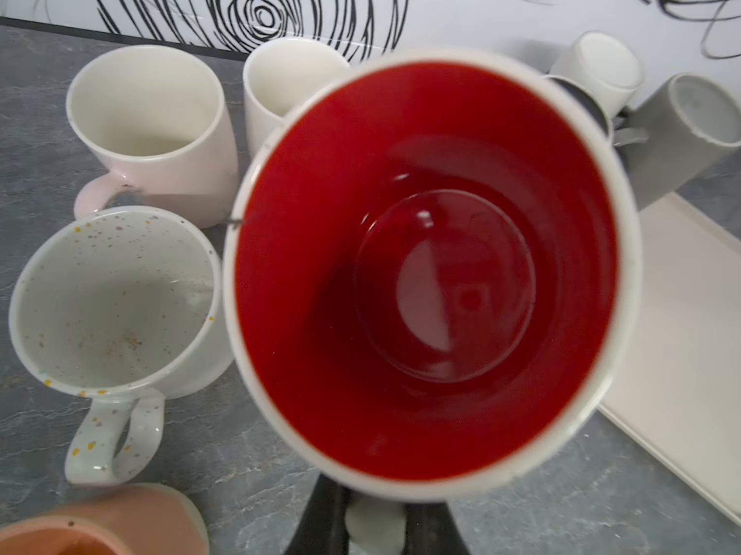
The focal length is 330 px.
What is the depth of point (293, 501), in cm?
22.1
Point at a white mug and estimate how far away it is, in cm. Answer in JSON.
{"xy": [598, 62], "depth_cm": 28.4}
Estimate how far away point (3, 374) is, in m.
0.216
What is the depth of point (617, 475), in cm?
26.8
